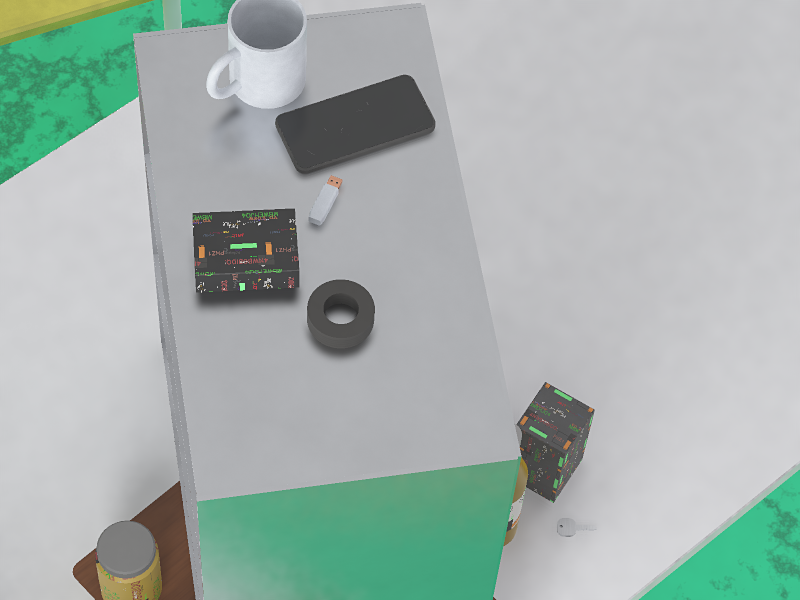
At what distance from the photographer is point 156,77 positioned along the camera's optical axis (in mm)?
2247

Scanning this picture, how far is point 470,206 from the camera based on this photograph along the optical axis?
114.84 inches

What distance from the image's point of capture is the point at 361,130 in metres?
2.217

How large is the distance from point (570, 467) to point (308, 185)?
0.648 metres

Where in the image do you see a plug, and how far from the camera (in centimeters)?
[325, 200], 217.4 centimeters

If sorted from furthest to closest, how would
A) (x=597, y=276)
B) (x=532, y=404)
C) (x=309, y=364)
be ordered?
1. (x=597, y=276)
2. (x=532, y=404)
3. (x=309, y=364)

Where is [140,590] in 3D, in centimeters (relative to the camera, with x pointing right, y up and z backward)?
(-28.4, -31.8, -256.8)

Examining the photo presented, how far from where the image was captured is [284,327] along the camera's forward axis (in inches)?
83.32

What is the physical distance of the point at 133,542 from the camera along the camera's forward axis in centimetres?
254.5

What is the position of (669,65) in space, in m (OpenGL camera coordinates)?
(0.349, 0.304, -3.039)

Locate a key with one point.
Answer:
(571,527)

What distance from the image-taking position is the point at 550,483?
2683mm

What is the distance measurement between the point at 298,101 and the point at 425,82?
0.408ft

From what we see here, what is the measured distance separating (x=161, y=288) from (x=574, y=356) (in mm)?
528

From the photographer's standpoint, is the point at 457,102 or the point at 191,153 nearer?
the point at 191,153

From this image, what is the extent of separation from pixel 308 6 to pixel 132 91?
1.035 m

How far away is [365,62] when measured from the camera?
2.267 meters

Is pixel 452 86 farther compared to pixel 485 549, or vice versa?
pixel 452 86

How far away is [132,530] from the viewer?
8.373 feet
